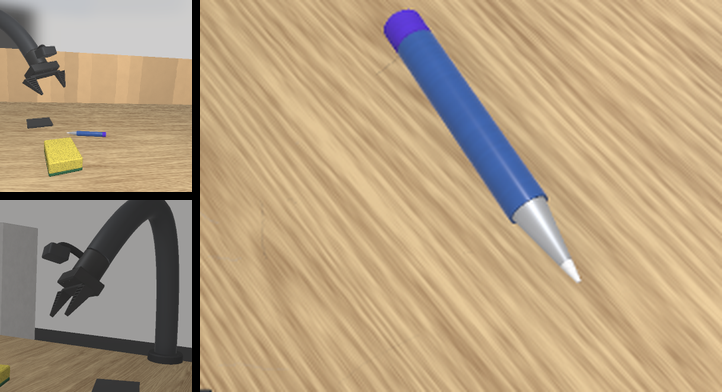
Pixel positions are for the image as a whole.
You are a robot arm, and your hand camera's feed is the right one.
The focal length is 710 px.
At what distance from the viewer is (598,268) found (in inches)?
9.59

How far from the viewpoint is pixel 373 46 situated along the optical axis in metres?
0.300

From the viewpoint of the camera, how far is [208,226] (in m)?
0.303

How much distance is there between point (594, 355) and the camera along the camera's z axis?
236 mm

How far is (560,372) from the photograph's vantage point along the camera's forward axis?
0.239 meters

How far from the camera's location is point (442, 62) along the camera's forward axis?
10.65 inches
